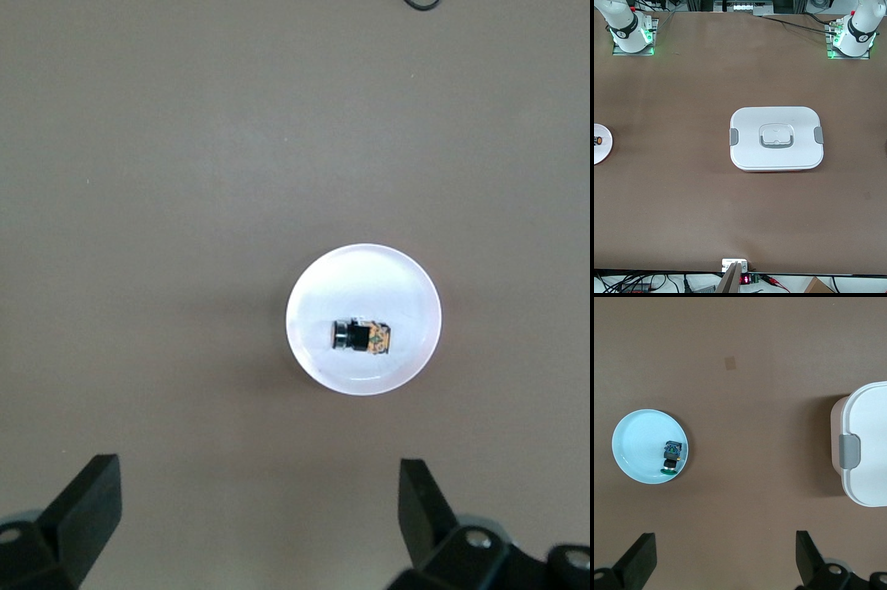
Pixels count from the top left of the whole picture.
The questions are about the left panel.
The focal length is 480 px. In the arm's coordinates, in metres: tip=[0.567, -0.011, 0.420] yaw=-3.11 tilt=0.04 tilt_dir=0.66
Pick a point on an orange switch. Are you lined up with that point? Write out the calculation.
Orange switch: at (362, 334)
Where the gripper would land: (293, 300)
Error right in the image ≈ 0.083 m
Error up in the image ≈ -0.044 m
Image right, in the arm's axes = (cos(yaw), sin(yaw)) = (cos(-3.11), sin(-3.11)) = (-1.000, -0.032)
Image up, in the arm's axes = (-sin(yaw), cos(yaw)) = (0.032, -1.000)
Move = error right × image right + error up × image up = 0.083 × (-1.000, -0.032) + (-0.044) × (0.032, -1.000) = (-0.084, 0.041) m
Target = tip + move = (0.567, -0.011) + (-0.084, 0.041) = (0.483, 0.030) m
Length of the move = √((-0.084)² + 0.041²) = 0.093 m
Lined up (within 0.02 m)? 0.093 ≥ 0.02, so no
